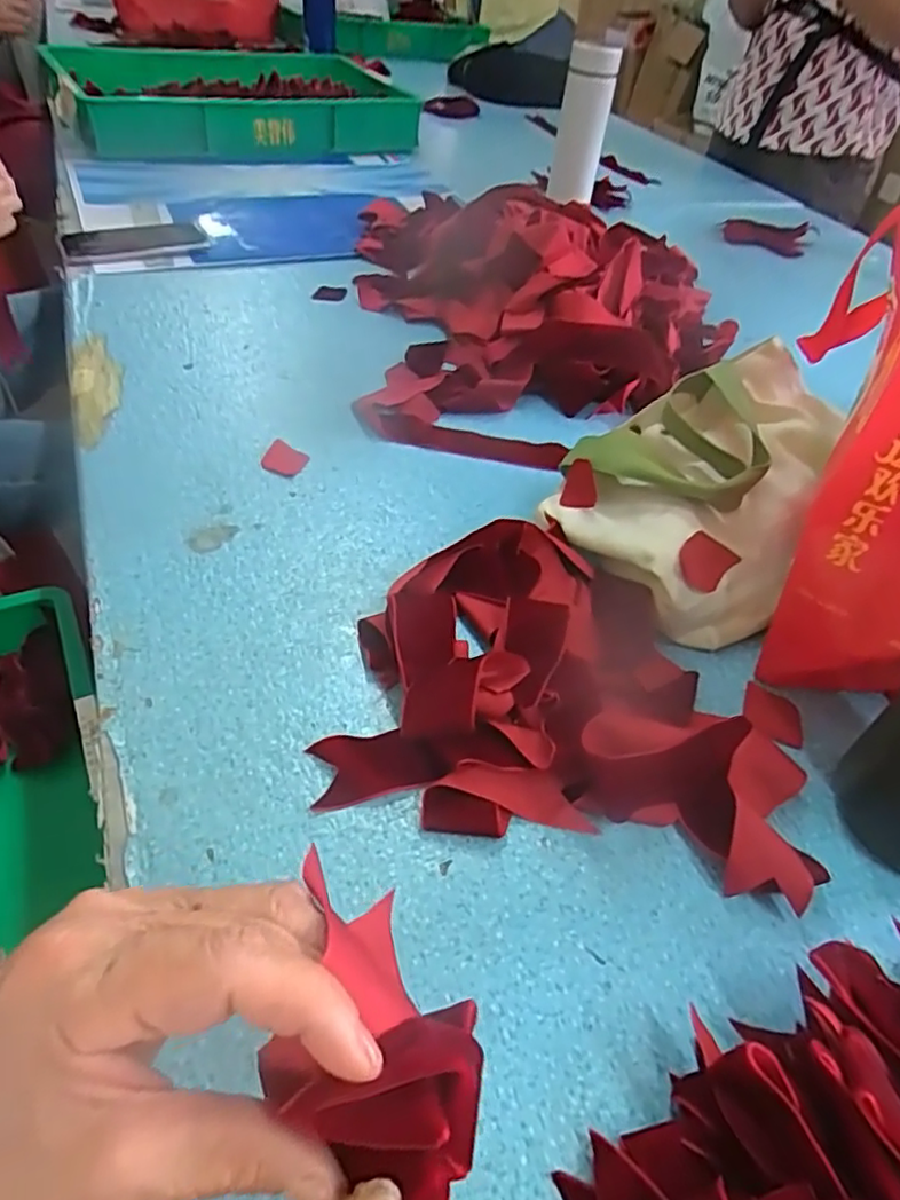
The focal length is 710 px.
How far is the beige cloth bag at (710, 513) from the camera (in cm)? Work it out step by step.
Opposite edges: (787, 347), (593, 557)
Physical size: about 20.5 cm
Apparent size = sqrt((787 - 593)^2 + (557 - 347)^2) = 286 px
Depth = focal length * physical size / apparent size = 710 * 20.5 / 286 = 50.9 cm
